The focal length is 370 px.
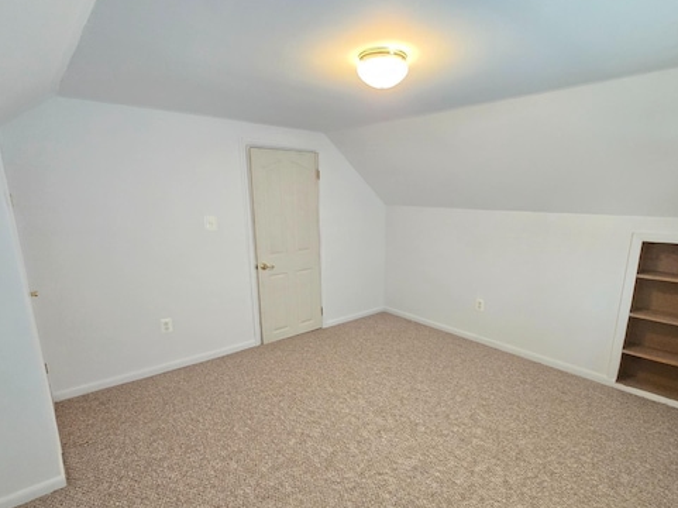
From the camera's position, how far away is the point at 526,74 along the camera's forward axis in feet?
6.18

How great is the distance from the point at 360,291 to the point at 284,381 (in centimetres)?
178

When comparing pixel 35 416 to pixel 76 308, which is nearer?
pixel 35 416

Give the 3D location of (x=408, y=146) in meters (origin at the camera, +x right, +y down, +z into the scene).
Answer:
(0.63, -0.93, 3.30)

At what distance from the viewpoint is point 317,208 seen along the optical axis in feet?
12.9

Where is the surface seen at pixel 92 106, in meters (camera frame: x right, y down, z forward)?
(-1.66, -0.98, 2.75)

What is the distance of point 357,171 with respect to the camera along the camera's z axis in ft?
13.7

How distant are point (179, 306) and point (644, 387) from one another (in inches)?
149

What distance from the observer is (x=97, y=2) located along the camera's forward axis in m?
1.38

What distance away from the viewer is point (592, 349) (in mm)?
2820

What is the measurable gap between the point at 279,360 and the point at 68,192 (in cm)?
200

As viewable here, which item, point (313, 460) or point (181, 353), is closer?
point (313, 460)

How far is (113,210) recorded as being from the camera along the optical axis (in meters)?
2.88

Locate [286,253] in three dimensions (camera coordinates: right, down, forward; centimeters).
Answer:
(-50, 1, 377)

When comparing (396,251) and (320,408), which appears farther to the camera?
(396,251)

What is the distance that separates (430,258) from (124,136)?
300cm

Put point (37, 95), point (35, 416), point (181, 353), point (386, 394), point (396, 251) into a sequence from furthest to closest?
point (396, 251) → point (181, 353) → point (386, 394) → point (37, 95) → point (35, 416)

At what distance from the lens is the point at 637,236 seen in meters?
2.54

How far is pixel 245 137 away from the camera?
3.38 metres

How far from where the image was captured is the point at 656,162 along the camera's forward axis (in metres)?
2.17

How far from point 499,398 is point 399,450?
99 centimetres

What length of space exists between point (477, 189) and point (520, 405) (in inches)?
73.9

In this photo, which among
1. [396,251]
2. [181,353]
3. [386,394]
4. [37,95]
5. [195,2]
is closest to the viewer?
[195,2]
